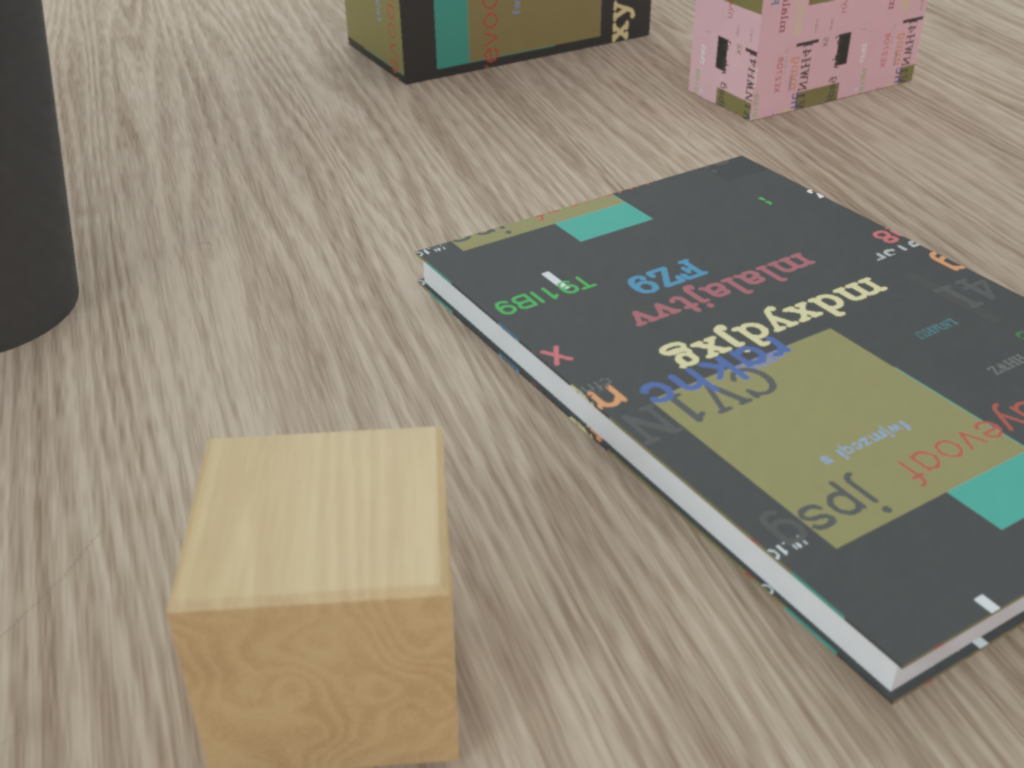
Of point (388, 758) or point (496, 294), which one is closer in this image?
point (388, 758)

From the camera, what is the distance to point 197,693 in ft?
0.61

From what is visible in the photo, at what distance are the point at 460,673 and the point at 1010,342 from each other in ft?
0.57

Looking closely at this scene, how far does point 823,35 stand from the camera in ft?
1.46

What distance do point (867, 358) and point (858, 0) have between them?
0.22 m

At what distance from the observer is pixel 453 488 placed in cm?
26.6

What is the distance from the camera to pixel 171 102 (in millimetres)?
476

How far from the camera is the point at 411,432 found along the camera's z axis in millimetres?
211

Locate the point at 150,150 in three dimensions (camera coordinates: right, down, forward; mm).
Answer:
(-140, -91, 435)

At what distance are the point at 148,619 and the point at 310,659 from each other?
6.5 cm

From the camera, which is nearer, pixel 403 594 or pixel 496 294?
pixel 403 594

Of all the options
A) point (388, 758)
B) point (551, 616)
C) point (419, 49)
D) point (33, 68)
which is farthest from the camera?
point (419, 49)

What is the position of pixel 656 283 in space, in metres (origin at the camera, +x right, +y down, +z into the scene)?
(0.042, -0.029, 0.323)

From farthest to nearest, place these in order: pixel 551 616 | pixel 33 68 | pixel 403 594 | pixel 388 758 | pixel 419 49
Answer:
1. pixel 419 49
2. pixel 33 68
3. pixel 551 616
4. pixel 388 758
5. pixel 403 594

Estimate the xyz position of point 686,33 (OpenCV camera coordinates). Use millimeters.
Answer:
(85, -170, 544)

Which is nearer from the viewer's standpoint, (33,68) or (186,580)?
(186,580)

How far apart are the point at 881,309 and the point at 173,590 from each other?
0.21 meters

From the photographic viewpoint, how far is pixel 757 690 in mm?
216

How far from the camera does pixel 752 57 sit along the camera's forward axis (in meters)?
0.44

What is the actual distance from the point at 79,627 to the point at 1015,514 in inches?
7.82

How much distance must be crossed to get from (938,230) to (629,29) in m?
0.22

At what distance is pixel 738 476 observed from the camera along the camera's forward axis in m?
0.25

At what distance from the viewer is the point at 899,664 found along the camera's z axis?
0.21 m
